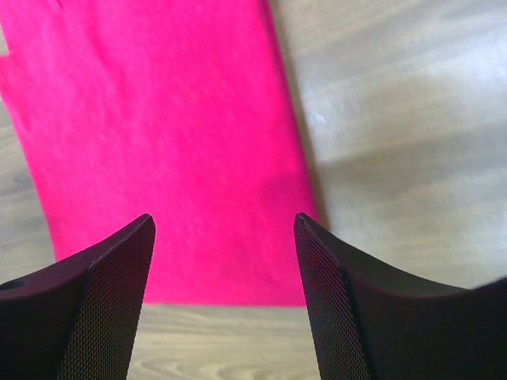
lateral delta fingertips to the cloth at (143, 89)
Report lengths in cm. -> Left by 5.8 centimetres.
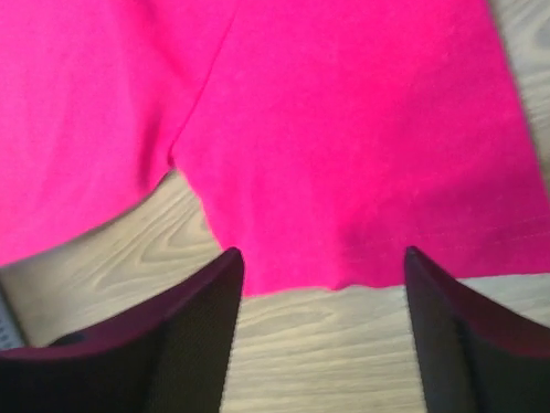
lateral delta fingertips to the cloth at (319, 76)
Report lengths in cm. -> Left by 0.2 centimetres.
